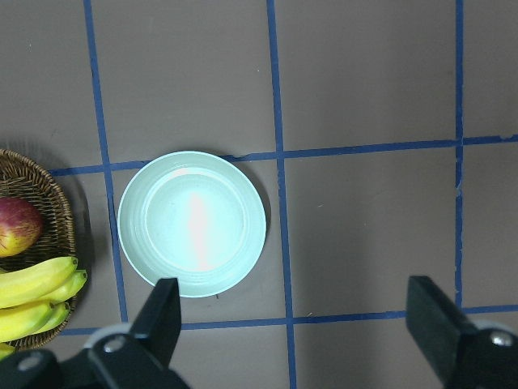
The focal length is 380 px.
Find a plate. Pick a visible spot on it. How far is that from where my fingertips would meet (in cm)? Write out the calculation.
Where the fingertips would meet: at (292, 285), depth ≈ 15.9 cm
Plate: at (191, 220), depth ≈ 51.9 cm
Ahead = object depth − fingertip depth = 51.9 − 15.9 = 36.0 cm
Right of the fingertips ≈ -11.3 cm
Down from the fingertips ≈ -0.1 cm
Distance = √(ahead² + right² + down²) = √(36.0² + (-11.3)² + (-0.1)²) = 37.7 cm
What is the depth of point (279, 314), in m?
0.54
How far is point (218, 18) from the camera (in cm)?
48.8
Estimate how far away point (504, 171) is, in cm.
50.7
